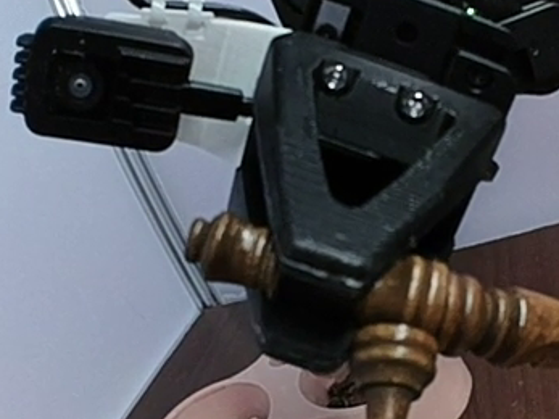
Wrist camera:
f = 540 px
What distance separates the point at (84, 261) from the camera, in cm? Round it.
71 cm
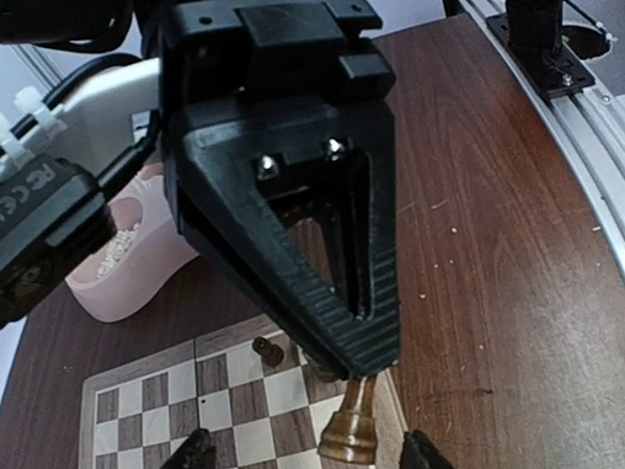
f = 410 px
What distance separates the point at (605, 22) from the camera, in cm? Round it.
41 cm
